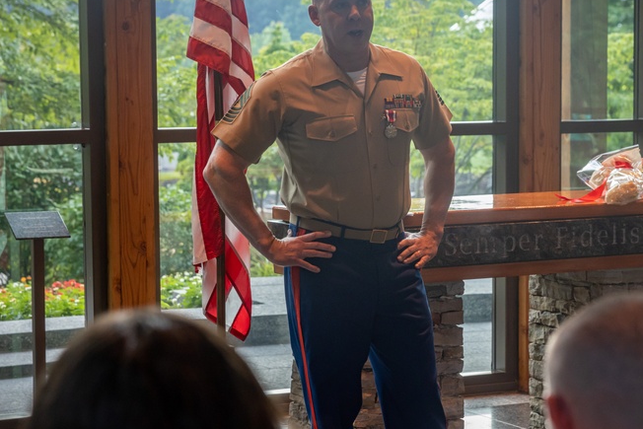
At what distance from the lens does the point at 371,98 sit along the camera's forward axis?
364 centimetres

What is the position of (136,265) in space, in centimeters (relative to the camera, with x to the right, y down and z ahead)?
(-82, 23, 533)

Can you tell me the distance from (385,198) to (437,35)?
104 inches

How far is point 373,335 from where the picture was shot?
11.8ft

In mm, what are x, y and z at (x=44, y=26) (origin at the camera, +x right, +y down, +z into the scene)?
(-1209, -823, 5284)

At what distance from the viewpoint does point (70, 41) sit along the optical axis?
5.31 metres

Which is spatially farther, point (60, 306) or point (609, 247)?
point (60, 306)

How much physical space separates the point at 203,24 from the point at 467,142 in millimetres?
1977

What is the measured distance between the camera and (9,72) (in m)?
5.24

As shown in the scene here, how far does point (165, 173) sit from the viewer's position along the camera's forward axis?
547 cm

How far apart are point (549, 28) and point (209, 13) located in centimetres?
218

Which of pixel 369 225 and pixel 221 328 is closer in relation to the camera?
pixel 369 225

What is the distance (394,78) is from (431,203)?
1.43 ft

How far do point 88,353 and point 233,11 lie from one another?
3.77m

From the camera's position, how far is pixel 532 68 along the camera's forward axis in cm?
601

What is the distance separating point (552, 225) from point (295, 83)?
137 cm

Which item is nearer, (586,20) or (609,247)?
(609,247)

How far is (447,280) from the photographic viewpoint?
170 inches

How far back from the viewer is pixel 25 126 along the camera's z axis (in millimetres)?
5268

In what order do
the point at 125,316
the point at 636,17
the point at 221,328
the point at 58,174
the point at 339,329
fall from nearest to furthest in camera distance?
the point at 125,316, the point at 339,329, the point at 221,328, the point at 58,174, the point at 636,17

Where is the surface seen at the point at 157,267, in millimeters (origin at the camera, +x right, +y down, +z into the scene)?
(-738, 240, 5379)

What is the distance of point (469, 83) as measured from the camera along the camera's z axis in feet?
19.9

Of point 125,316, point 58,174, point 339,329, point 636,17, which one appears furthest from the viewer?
point 636,17
